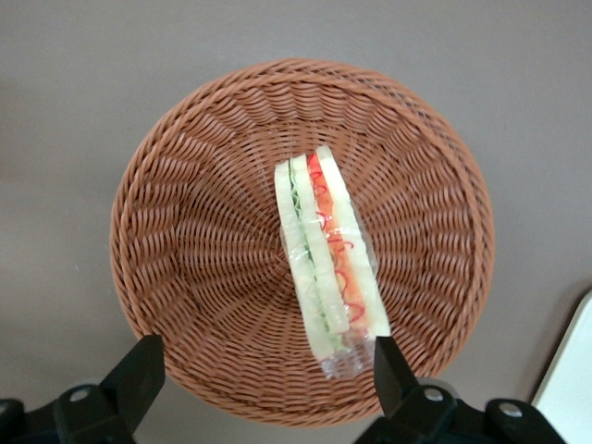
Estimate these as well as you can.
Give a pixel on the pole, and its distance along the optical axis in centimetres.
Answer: The camera can't see the pole from here.
